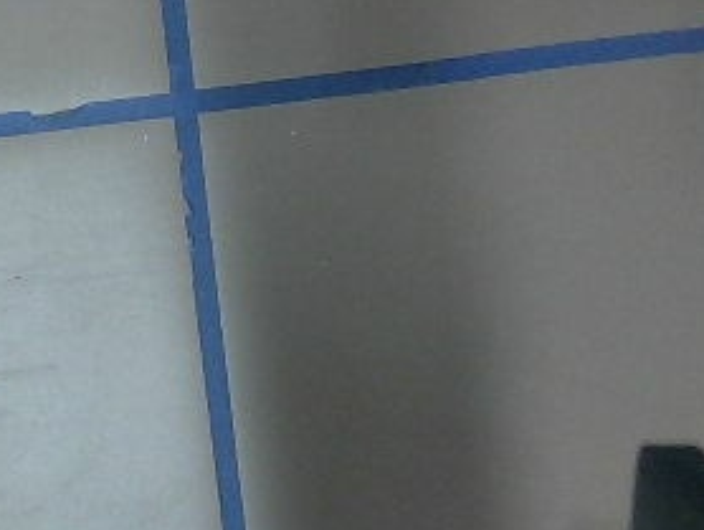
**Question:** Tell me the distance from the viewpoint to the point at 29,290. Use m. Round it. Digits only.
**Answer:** 0.49

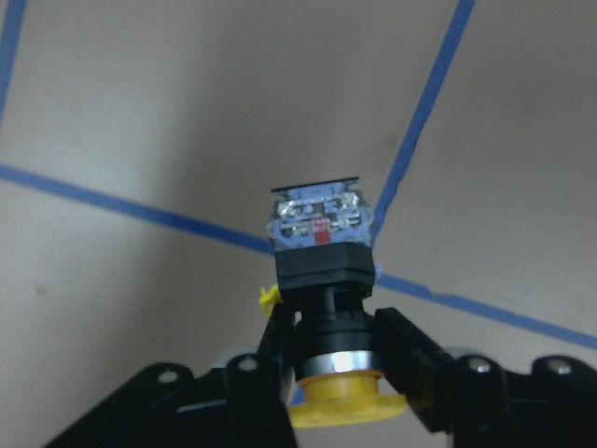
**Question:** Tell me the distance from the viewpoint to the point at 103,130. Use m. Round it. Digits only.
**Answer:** 0.27

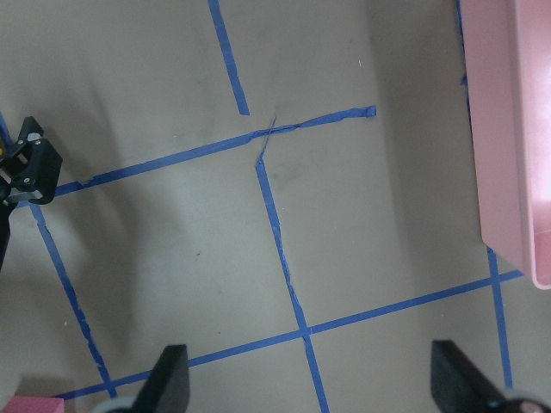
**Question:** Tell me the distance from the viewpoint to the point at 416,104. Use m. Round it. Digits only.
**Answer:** 0.42

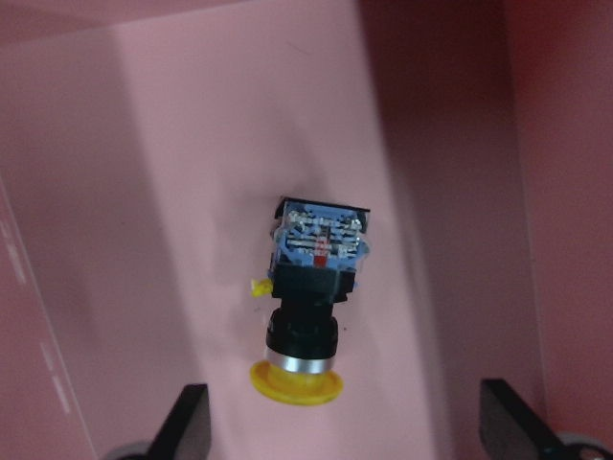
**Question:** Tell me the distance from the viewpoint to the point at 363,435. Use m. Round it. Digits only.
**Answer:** 0.21

